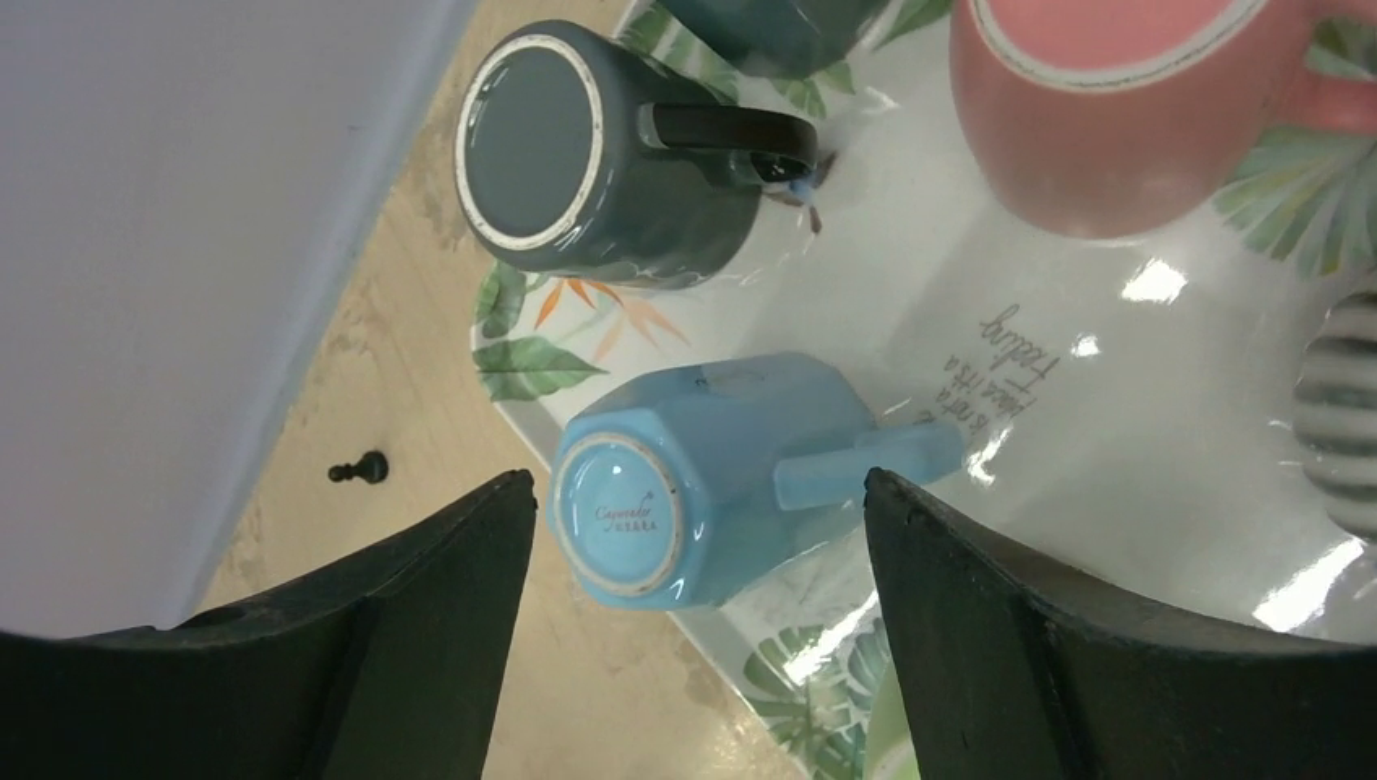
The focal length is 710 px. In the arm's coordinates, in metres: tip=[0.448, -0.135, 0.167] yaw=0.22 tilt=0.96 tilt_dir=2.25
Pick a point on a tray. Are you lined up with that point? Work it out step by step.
Tray: pixel (1106, 350)
Where the gripper would land, going straight down: (817, 492)
Error right in the image ≈ 0.070 m
Error up in the image ≈ 0.044 m
Image right, in the arm's axes = (cos(yaw), sin(yaw)) = (cos(0.22), sin(0.22)) = (0.976, 0.218)
Image up, in the arm's axes = (-sin(yaw), cos(yaw)) = (-0.218, 0.976)
Move = error right × image right + error up × image up = 0.070 × (0.976, 0.218) + 0.044 × (-0.218, 0.976) = (0.059, 0.058) m
Target = tip + move = (0.448, -0.135) + (0.059, 0.058) = (0.507, -0.077) m
Distance to move = √(0.059² + 0.058²) = 0.083 m
Lined up (within 0.02 m)? 0.083 ≥ 0.02, so no
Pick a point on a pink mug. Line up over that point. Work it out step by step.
Pink mug: pixel (1121, 93)
Where the gripper would land, going straight down: (817, 492)
Error right in the image ≈ 0.078 m
Error up in the image ≈ 0.086 m
Image right, in the arm's axes = (cos(yaw), sin(yaw)) = (cos(0.22), sin(0.22)) = (0.976, 0.218)
Image up, in the arm's axes = (-sin(yaw), cos(yaw)) = (-0.218, 0.976)
Move = error right × image right + error up × image up = 0.078 × (0.976, 0.218) + 0.086 × (-0.218, 0.976) = (0.057, 0.101) m
Target = tip + move = (0.448, -0.135) + (0.057, 0.101) = (0.505, -0.034) m
Distance to move = √(0.057² + 0.101²) = 0.116 m
Already lined up (within 0.02 m)? 0.116 ≥ 0.02, so no
